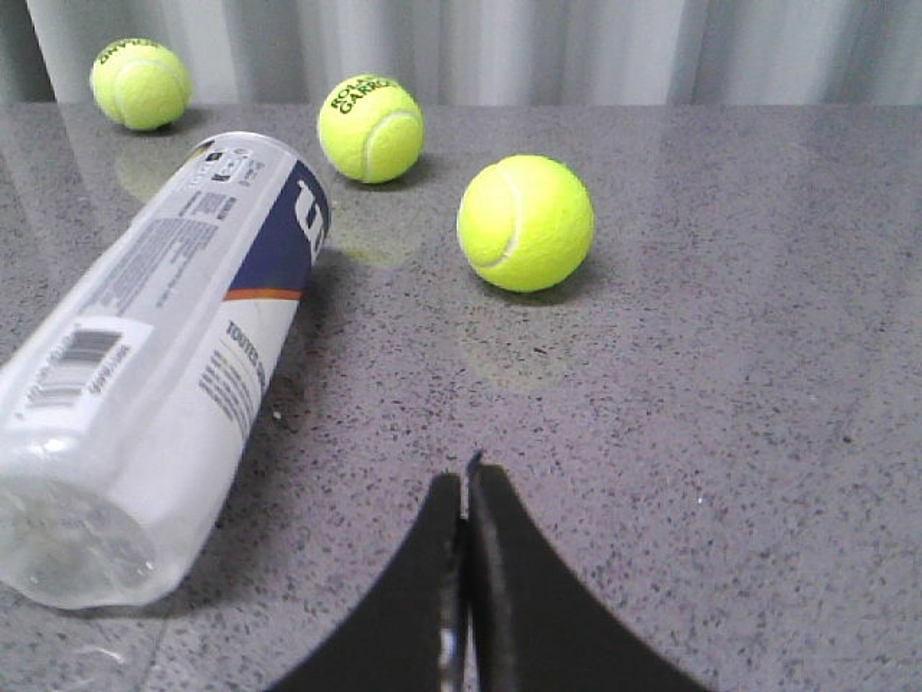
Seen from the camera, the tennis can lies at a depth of 206 millimeters.
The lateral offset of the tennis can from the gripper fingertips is 91 millimeters to the left.
